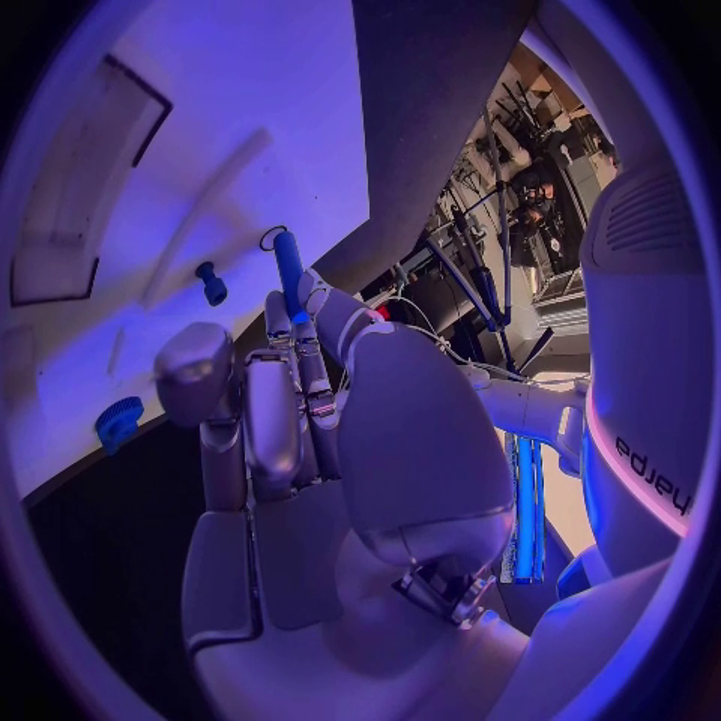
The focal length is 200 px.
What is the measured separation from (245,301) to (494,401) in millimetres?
465

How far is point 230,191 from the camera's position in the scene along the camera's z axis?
0.242ft

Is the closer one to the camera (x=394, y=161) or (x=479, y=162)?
(x=394, y=161)

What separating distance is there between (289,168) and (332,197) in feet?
0.185

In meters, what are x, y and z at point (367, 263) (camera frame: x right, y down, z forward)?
(0.027, -0.161, 0.404)

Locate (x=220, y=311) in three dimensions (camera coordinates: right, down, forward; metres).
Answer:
(-0.122, -0.035, 0.158)

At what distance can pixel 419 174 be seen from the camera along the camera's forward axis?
0.191 meters

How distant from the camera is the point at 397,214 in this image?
0.869 ft

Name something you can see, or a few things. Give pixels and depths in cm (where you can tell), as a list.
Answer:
- short blue peg (209,280): 9.8 cm
- slim blue peg (289,271)

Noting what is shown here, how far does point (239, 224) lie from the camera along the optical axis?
0.312 ft

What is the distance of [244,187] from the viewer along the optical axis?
0.078 m

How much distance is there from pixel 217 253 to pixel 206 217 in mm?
27

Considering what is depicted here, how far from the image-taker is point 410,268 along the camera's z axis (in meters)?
1.253

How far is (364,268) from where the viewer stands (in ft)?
1.392

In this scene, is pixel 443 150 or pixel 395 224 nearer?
pixel 443 150

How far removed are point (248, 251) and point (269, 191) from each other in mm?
41

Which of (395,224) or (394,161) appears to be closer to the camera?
(394,161)

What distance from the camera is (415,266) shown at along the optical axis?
1.286 metres
